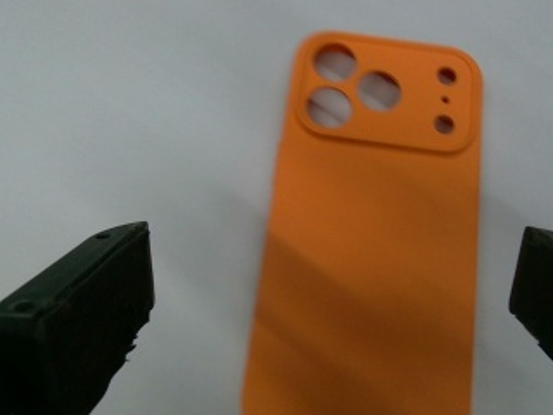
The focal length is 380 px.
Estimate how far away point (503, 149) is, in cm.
14.7
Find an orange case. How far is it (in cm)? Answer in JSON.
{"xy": [363, 320], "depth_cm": 13.2}
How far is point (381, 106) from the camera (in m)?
0.149
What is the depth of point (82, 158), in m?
0.148
